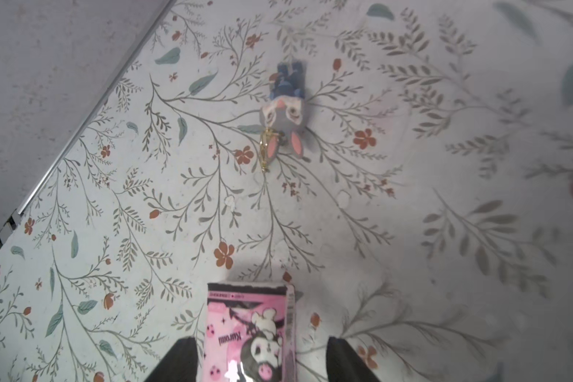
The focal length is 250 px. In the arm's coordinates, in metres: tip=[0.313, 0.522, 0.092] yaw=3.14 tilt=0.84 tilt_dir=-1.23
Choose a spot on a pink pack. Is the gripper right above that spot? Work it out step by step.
Pink pack: pixel (251, 364)
Spot straight below the gripper: (291, 337)
Offset right in the image ≈ -0.021 m
Offset up in the image ≈ -0.012 m
Image right, in the arm's axes = (cos(yaw), sin(yaw)) = (cos(3.14), sin(3.14)) = (-1.000, 0.002)
Image up, in the arm's axes = (-sin(yaw), cos(yaw)) = (-0.002, -1.000)
Move = offset right * image right + offset up * image up = -0.021 * (-1.000, 0.002) + (-0.012) * (-0.002, -1.000) = (0.021, 0.012) m
Goal = tip + move = (0.313, 0.522) + (0.021, 0.012) = (0.334, 0.534) m
Distance to move = sqrt(0.021^2 + 0.012^2) = 0.024 m
Lined up (within 0.02 m)? 0.024 >= 0.02, so no
